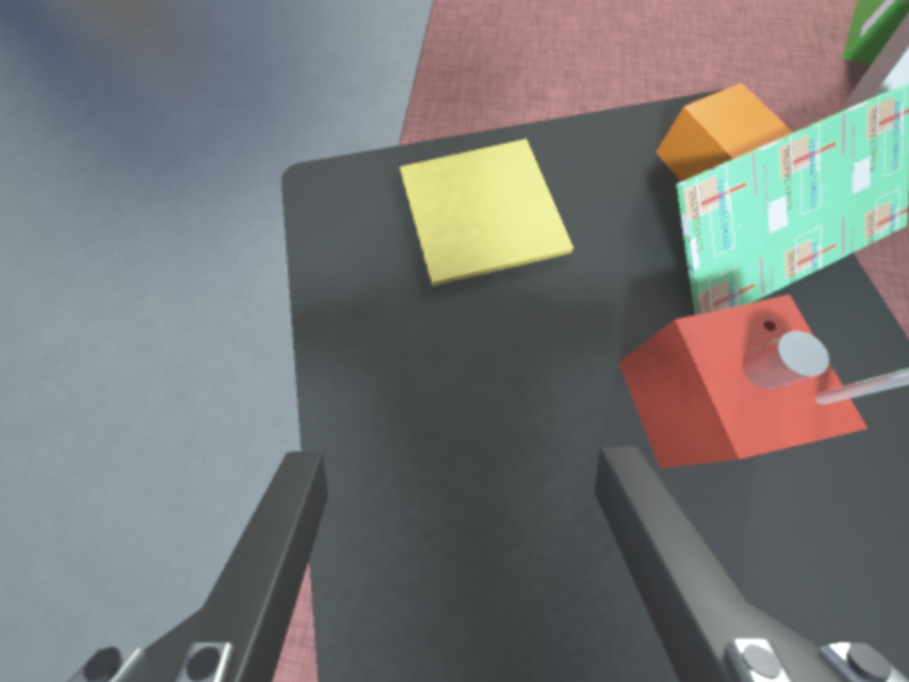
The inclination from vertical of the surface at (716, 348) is 90°.
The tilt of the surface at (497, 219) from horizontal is 0°.
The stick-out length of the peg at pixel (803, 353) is 24 mm.
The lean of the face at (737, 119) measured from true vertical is 90°.
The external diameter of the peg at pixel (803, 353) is 18 mm.
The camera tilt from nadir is 18°.
